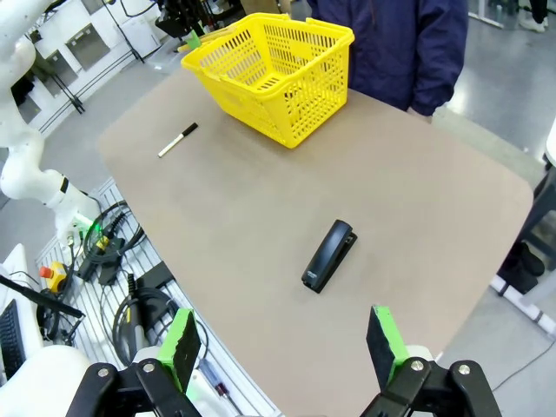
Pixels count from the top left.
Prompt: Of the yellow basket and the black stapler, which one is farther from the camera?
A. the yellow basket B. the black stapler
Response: A

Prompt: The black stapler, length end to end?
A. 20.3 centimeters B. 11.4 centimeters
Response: B

